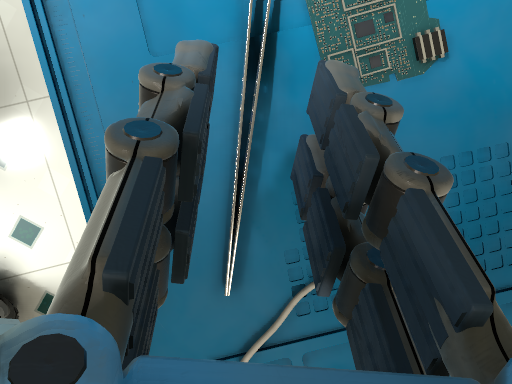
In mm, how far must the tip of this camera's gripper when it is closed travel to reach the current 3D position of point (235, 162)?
70

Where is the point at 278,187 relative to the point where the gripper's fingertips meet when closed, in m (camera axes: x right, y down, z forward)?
(0.010, 0.013, 0.075)

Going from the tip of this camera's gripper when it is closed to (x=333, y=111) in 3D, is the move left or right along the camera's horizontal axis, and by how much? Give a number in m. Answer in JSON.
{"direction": "right", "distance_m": 0.021}

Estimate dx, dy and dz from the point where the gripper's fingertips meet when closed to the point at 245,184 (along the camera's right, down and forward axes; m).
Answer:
(-0.006, 0.012, 0.074)

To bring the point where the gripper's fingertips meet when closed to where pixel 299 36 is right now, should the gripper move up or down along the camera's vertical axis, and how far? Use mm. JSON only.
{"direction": "up", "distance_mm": 56}

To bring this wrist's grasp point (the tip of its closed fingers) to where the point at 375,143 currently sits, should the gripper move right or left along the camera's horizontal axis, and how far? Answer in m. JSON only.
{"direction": "right", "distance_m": 0.028}

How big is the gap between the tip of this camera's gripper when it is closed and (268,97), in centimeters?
7.3

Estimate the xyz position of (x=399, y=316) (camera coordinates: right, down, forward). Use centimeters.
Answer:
(3.2, 2.8, 10.3)

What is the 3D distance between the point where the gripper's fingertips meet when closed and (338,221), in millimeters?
37

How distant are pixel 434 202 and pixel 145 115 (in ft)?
0.221

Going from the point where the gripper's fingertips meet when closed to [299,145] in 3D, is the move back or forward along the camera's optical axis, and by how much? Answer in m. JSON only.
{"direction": "forward", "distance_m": 0.019}

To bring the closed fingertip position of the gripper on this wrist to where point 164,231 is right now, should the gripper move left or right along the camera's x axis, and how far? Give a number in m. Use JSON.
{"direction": "left", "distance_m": 0.023}

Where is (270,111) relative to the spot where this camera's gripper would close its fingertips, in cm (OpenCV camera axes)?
(0.6, -2.3, 6.9)

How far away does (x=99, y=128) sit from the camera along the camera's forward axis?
211 millimetres

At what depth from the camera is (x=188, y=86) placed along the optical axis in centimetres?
12.0

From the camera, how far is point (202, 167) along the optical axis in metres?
0.145

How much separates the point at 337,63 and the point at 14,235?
3.018ft

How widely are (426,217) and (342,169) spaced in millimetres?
33

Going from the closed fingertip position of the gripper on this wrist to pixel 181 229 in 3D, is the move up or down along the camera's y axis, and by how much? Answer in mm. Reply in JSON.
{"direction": "down", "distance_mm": 25}

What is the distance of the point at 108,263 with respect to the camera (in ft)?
0.212
